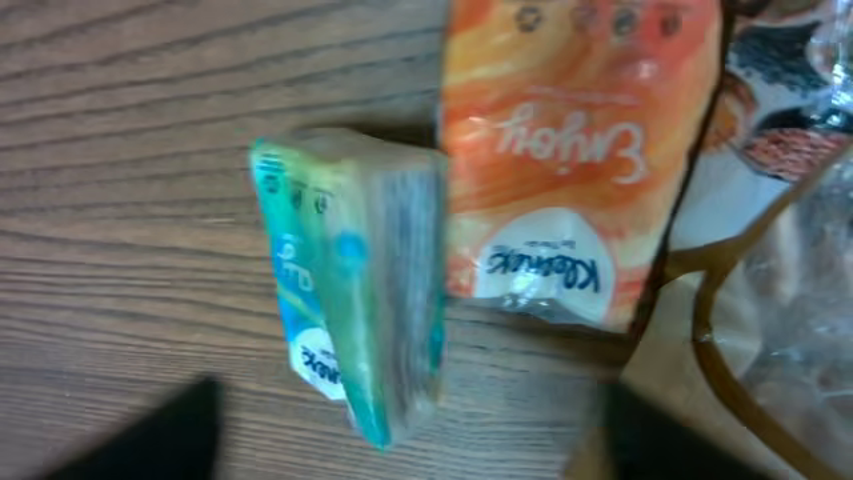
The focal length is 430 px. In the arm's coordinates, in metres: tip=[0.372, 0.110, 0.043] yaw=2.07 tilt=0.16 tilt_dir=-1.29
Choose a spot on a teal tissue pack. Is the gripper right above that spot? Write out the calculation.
Teal tissue pack: pixel (355, 307)
Spot straight below the gripper: (431, 354)
Offset right in the picture ≈ -0.015 m
Offset up in the picture ≈ 0.018 m
Picture right, in the arm's axes = (cos(yaw), sin(yaw)) = (cos(2.07), sin(2.07)) = (-0.479, 0.878)
Picture up, in the arm's axes = (-sin(yaw), cos(yaw)) = (-0.878, -0.479)
Move = offset right × picture right + offset up × picture up = -0.015 × (-0.479, 0.878) + 0.018 × (-0.878, -0.479) = (-0.009, -0.022) m
New position = tip + move = (0.372, 0.110) + (-0.009, -0.022) = (0.363, 0.088) m
Length of the move = √((-0.009)² + (-0.022)²) = 0.024 m
Lined up (within 0.02 m)? 0.024 ≥ 0.02, so no
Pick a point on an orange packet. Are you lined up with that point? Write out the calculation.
Orange packet: pixel (573, 147)
Spot straight below the gripper: (431, 354)
Offset right in the picture ≈ 0.028 m
Offset up in the picture ≈ 0.052 m
Picture right, in the arm's axes = (cos(yaw), sin(yaw)) = (cos(2.07), sin(2.07)) = (-0.479, 0.878)
Picture up, in the arm's axes = (-sin(yaw), cos(yaw)) = (-0.878, -0.479)
Move = offset right × picture right + offset up × picture up = 0.028 × (-0.479, 0.878) + 0.052 × (-0.878, -0.479) = (-0.059, 0.000) m
New position = tip + move = (0.372, 0.110) + (-0.059, 0.000) = (0.313, 0.110) m
Length of the move = √((-0.059)² + 0.000²) = 0.059 m
Lined up (within 0.02 m)? 0.059 ≥ 0.02, so no
